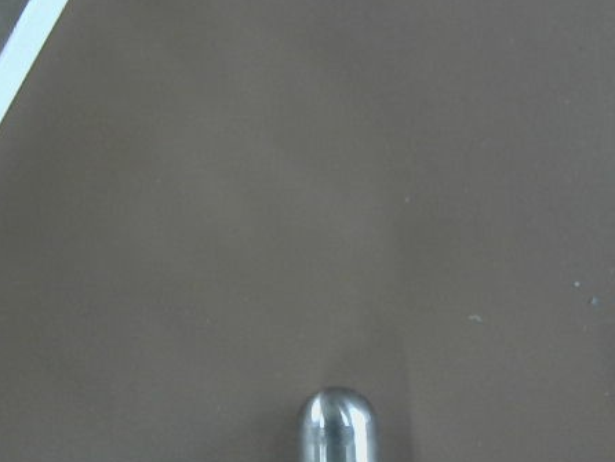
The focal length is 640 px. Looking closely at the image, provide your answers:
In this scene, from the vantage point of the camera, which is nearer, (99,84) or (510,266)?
(510,266)

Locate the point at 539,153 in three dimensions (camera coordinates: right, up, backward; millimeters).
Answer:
(83, 28, -226)

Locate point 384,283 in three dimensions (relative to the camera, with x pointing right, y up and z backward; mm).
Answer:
(28, -19, -231)

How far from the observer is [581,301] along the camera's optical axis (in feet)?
0.723

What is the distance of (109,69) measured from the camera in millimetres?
250

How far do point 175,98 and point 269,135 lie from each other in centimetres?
4.0

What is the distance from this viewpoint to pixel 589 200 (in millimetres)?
222

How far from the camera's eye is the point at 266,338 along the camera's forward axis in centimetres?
23.5

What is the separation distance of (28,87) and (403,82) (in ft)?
0.479

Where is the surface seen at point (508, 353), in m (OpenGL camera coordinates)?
(0.070, -0.043, -0.223)

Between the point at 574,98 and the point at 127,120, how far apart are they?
16.6 centimetres

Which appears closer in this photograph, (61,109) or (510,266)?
(510,266)

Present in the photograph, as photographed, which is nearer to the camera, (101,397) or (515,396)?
(515,396)

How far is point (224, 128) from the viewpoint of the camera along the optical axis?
0.796 ft

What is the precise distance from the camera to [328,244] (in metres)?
0.234

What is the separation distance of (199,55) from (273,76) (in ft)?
0.100

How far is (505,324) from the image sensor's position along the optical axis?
22.4 centimetres

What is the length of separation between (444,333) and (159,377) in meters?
0.106

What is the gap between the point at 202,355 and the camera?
238 millimetres

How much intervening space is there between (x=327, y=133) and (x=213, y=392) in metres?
0.104

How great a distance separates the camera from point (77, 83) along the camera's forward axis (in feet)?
0.825
